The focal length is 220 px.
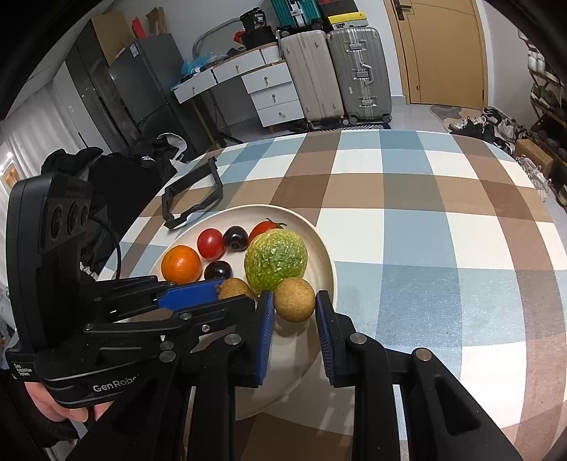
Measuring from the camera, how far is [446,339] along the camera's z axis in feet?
0.384

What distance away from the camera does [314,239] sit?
0.176m

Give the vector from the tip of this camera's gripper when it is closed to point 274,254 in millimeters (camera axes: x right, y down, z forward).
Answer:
(-14, -30, 19)

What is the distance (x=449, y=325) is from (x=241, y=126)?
2.390 m

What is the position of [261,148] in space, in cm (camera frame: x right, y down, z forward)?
(-6.3, -18.9, 39.4)

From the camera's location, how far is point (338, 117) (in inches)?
56.50

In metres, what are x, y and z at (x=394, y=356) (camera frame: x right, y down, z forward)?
(0.036, 0.040, 0.065)

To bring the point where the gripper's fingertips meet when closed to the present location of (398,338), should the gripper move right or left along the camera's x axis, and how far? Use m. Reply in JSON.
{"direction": "right", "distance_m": 0.073}

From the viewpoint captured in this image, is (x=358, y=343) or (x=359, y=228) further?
(x=359, y=228)

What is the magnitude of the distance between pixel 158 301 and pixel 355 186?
22.9cm

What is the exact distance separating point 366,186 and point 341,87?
57.61 inches

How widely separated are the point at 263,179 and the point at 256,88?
153.2cm

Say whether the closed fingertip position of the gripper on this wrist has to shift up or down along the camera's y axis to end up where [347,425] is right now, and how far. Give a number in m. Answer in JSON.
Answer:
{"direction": "down", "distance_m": 0.085}

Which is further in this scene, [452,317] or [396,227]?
[396,227]

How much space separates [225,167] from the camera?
387mm

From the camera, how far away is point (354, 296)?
16.2 centimetres

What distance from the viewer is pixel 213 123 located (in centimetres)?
193.5

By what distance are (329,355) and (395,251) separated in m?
0.134

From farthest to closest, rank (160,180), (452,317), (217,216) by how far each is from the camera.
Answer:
(160,180)
(217,216)
(452,317)

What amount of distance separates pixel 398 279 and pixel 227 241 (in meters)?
0.161

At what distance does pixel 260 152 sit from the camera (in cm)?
38.5

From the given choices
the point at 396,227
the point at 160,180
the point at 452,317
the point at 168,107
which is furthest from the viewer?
the point at 168,107

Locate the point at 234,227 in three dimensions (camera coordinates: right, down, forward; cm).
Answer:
(-6.0, -1.8, 21.4)

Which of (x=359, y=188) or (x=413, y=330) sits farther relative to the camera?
(x=359, y=188)

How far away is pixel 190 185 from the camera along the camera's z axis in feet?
1.277

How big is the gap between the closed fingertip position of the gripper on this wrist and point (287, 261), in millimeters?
33

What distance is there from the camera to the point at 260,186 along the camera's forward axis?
30.1 cm
